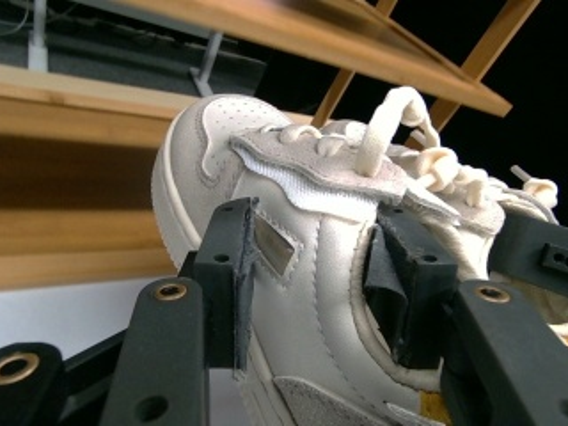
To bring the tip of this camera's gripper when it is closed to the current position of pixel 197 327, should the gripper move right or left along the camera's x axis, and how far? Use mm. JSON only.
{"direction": "left", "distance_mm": 21}

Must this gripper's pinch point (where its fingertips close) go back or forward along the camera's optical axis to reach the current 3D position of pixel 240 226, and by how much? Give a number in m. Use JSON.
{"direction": "back", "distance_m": 0.025}

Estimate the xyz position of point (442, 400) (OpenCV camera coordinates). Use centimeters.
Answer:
(3.2, 3.8, 7.9)

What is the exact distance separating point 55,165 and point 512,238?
324 millimetres

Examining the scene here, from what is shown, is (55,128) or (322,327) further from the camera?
(55,128)

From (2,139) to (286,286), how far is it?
0.32 m

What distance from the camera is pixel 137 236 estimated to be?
0.29 metres

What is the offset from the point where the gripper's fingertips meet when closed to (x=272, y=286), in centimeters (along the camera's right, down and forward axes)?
(-1.0, 1.1, -1.7)

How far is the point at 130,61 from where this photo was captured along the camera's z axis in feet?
6.28

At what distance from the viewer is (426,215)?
119 mm

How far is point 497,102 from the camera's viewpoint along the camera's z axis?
12.13 inches

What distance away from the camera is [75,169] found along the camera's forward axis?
0.32 m

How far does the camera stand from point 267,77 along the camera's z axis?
1.83 metres

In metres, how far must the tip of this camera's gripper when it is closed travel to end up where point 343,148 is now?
0.03

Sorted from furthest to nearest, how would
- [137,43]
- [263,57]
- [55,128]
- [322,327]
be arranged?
[263,57]
[137,43]
[55,128]
[322,327]

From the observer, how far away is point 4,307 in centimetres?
22.1

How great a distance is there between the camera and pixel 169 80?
1944 millimetres

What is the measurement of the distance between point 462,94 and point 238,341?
0.27 meters

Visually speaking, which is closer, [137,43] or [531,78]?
[531,78]

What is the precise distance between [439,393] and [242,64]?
262.6 centimetres

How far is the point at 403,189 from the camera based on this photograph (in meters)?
0.11

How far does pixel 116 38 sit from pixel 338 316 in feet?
7.69

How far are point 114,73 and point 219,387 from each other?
185.5 cm

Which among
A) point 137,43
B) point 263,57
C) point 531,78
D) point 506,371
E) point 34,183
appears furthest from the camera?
point 263,57

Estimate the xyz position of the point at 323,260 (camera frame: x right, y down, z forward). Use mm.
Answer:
(10, 11, 93)

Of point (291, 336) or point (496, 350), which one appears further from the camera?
point (291, 336)

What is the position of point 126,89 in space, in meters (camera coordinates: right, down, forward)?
(-0.194, -0.152, 0.470)
